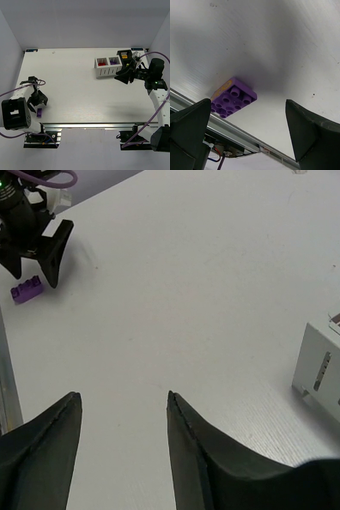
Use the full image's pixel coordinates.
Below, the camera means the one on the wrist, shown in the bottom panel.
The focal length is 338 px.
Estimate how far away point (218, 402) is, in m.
0.444
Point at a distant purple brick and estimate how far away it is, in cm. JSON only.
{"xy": [27, 289], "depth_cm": 64.9}
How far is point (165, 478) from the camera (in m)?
0.412
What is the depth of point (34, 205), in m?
0.568
